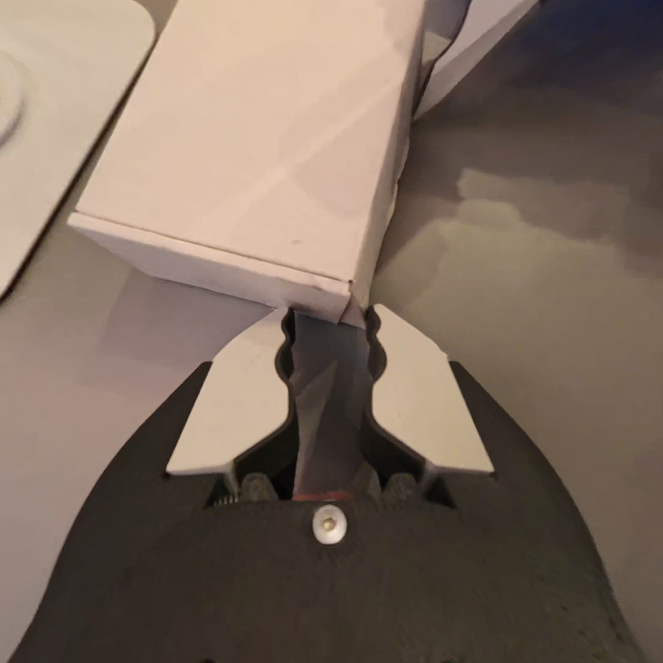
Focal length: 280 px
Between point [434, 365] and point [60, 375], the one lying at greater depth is point [60, 375].
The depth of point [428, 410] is 3 in.
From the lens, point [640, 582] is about 5 in away.
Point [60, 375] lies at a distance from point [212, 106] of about 6 in.
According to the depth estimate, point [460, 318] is 6 in from the camera.
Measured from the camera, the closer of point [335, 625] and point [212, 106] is point [335, 625].
